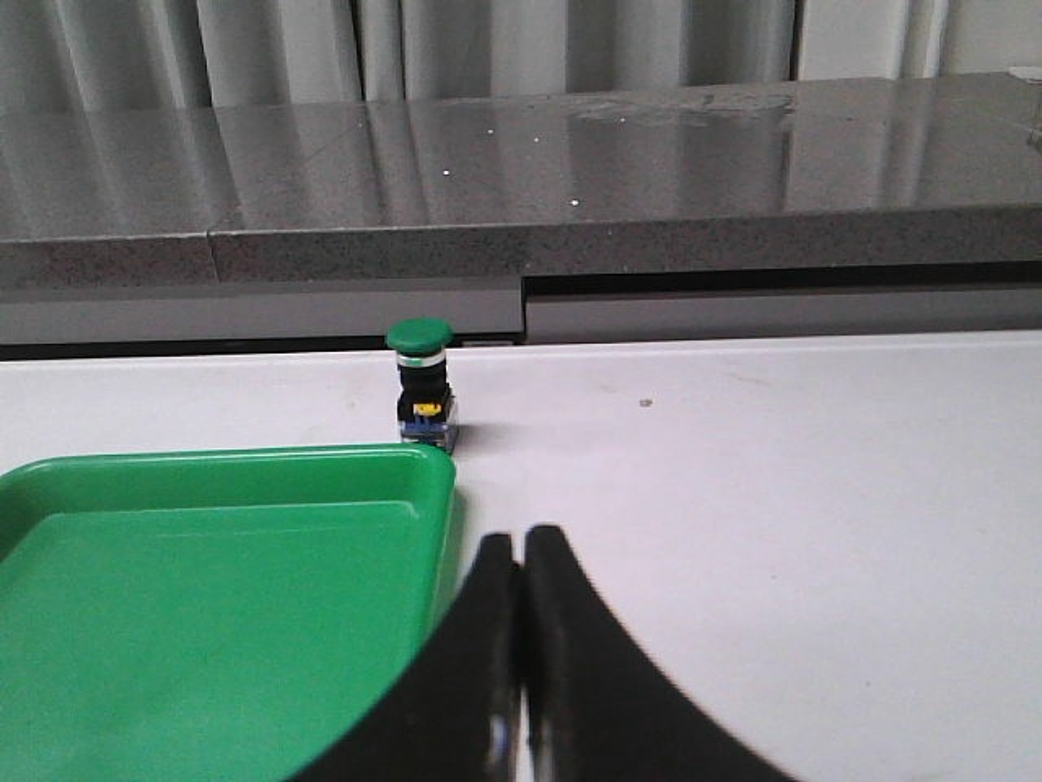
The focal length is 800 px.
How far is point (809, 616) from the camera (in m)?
0.352
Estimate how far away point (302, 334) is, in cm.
63.0
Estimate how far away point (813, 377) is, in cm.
54.3
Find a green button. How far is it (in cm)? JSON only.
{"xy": [420, 334], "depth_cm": 45.6}
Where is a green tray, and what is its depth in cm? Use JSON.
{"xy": [212, 610], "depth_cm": 37.5}
